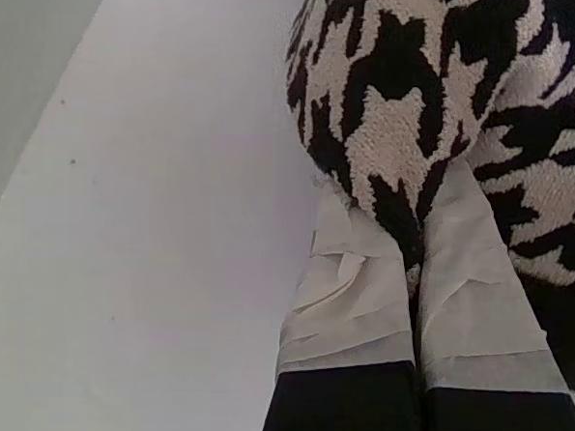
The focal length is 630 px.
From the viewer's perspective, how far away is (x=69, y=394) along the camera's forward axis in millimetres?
224

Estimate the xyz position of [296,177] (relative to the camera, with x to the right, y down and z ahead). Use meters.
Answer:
(0.005, -0.017, 0.283)

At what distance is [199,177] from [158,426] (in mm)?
108

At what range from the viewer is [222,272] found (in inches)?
10.02

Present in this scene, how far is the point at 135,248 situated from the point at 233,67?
4.55 inches

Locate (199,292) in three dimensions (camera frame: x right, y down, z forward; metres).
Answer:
(-0.033, 0.029, 0.249)

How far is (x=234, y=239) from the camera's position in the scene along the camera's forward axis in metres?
0.264

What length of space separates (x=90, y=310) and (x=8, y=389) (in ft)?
0.120

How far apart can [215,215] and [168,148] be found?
0.044 meters

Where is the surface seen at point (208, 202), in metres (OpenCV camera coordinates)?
(-0.033, -0.006, 0.275)

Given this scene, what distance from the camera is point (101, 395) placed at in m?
0.224

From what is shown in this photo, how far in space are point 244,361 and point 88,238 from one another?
8.2 cm

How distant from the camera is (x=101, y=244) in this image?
259 millimetres

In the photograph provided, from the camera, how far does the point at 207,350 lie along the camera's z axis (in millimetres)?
235

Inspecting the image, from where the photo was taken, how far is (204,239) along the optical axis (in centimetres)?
26.3

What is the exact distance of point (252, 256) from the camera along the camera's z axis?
25.9 centimetres

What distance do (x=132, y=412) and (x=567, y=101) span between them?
6.62 inches

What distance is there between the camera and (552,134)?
14.0 cm
